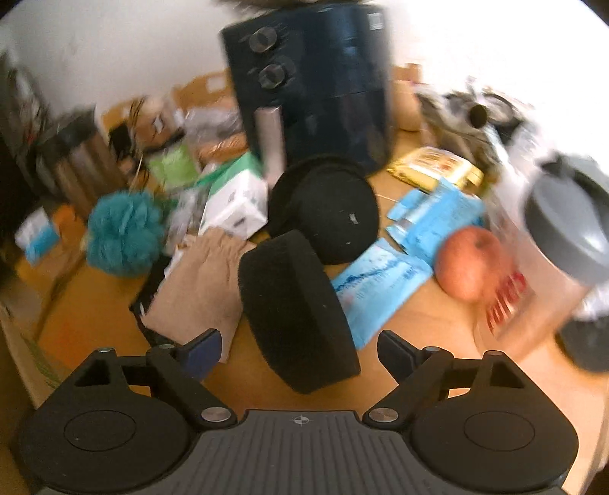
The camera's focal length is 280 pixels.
the black sponge @ 296,308 depth from viewpoint (cm): 15.8
point 189,313 depth value (cm): 26.5
point 266,318 camera distance (cm): 15.9
point 160,153 observed depth (cm): 44.5
